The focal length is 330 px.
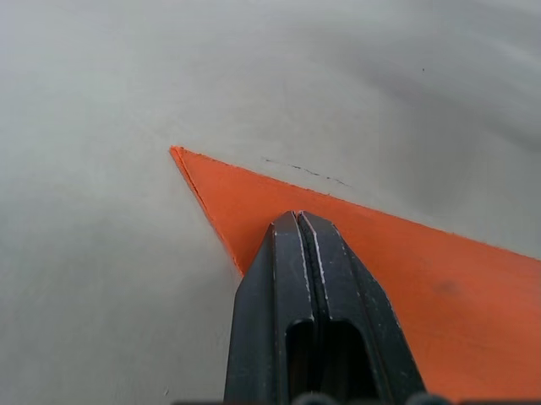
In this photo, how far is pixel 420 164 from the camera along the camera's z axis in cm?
13.5

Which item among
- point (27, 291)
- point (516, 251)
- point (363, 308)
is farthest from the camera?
point (516, 251)

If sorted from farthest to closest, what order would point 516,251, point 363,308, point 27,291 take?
1. point 516,251
2. point 27,291
3. point 363,308

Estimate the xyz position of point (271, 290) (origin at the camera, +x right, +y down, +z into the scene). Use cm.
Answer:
(0.0, 1.7, 6.3)

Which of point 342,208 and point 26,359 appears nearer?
point 26,359

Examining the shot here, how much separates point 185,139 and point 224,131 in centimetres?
1.5

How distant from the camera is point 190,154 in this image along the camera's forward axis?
4.66 inches

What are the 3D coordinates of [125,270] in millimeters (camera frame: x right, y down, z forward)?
(-40, 19, 92)

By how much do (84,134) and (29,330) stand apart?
0.222 ft

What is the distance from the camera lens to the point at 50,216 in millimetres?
98

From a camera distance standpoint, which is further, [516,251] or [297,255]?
[516,251]

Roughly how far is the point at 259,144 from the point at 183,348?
3.00 inches

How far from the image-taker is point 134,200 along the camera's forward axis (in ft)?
0.346

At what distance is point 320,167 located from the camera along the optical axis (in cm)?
12.6

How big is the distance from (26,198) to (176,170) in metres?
0.045

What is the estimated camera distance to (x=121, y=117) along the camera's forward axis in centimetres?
12.5

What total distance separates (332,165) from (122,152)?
0.251 feet

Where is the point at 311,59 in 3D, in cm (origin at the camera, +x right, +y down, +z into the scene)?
(2.1, -7.2, 16.8)

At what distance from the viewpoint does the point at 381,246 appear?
10.4 cm

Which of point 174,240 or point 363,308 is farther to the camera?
point 174,240

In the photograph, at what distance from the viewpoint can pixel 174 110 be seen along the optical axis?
0.131m

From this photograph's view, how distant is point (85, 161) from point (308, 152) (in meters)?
0.079

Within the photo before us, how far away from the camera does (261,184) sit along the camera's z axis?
108 mm
